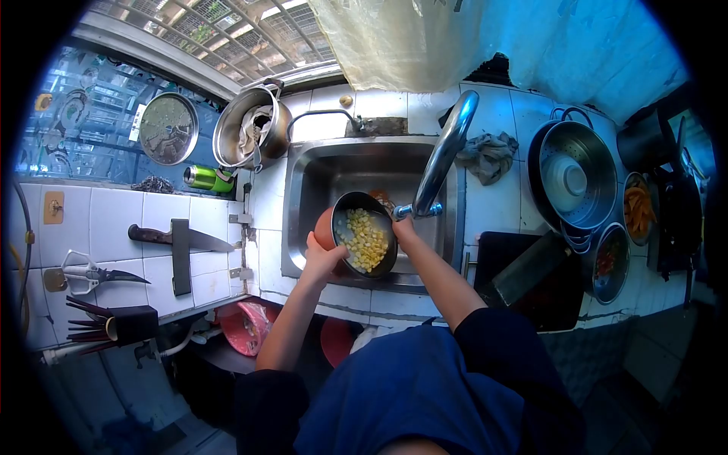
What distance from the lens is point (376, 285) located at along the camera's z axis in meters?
0.592

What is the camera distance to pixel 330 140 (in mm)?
619

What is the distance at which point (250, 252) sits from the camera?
71.1cm

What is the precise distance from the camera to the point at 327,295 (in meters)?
0.643

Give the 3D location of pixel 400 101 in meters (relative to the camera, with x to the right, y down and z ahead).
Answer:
(0.091, -0.369, 0.570)

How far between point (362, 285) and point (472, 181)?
0.385 metres

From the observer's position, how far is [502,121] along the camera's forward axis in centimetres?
50.0

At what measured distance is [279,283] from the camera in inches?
27.04

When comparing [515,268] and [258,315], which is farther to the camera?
[258,315]

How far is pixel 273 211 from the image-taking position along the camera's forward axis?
677mm

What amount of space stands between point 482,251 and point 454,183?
0.179m

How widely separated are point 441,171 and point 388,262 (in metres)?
0.363

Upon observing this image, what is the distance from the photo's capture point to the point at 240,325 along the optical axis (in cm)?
81.0

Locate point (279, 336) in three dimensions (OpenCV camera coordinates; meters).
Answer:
(-0.148, 0.171, 0.344)

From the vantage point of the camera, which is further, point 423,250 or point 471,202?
point 471,202

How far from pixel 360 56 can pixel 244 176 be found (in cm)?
54.8

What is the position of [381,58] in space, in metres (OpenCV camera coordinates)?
(0.029, -0.372, 0.392)

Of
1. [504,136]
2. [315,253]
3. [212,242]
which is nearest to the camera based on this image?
[315,253]

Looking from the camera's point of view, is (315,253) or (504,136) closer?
(315,253)

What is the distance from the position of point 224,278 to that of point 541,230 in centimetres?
92.6

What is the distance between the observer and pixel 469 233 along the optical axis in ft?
1.768

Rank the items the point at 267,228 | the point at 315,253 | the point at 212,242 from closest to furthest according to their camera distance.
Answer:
the point at 315,253
the point at 212,242
the point at 267,228

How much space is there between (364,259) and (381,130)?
341 mm
